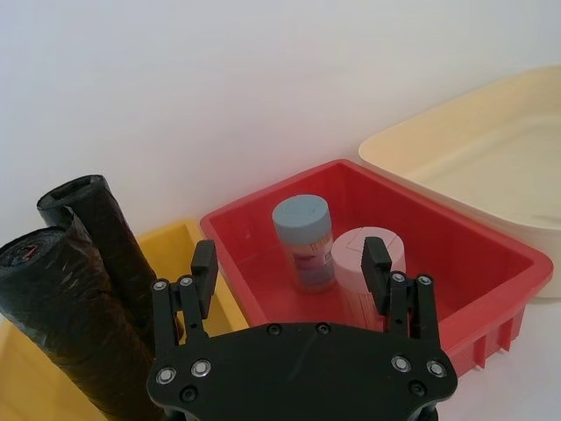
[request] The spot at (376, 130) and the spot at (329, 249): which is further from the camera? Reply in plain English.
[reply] Looks like the spot at (376, 130).
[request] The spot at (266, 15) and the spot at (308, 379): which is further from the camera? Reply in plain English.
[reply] Looks like the spot at (266, 15).
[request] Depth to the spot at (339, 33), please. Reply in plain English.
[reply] Maybe 386 millimetres.
